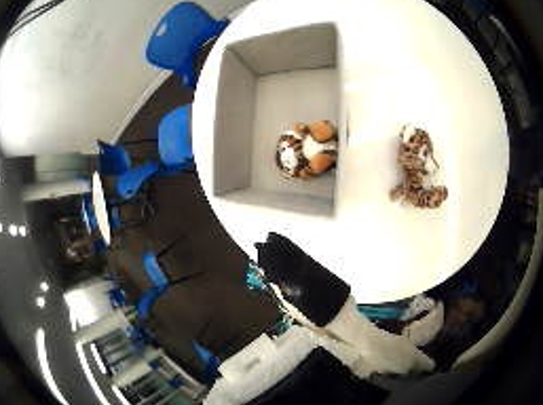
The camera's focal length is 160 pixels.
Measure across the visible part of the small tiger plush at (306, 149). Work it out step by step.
Real size ≈ 10.9 cm
Opposite edges: (306, 125), (306, 178)
Size in pixels = 178 - 125 = 53 px
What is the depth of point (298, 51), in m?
0.27
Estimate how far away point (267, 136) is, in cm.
40.0
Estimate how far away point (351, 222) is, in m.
0.33
